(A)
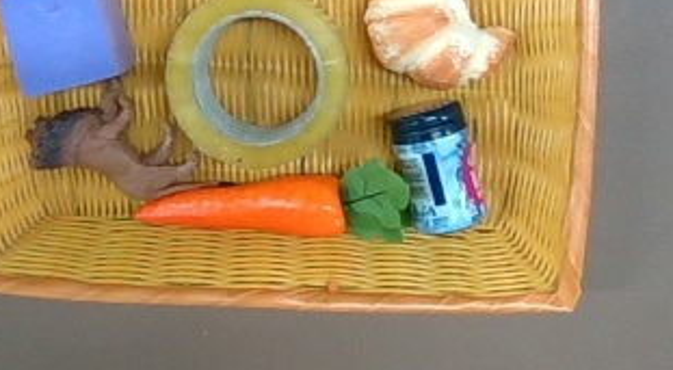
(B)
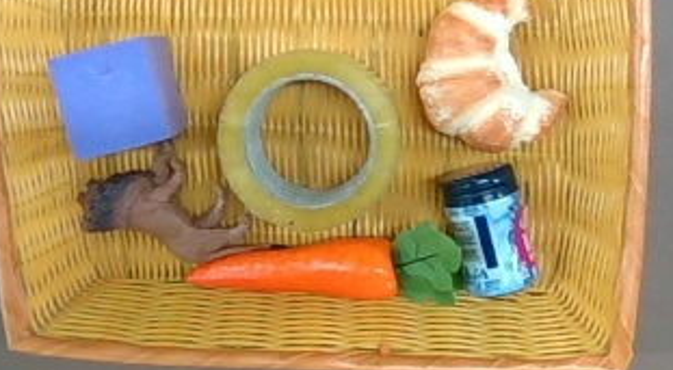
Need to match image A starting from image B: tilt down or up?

down

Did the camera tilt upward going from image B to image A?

no

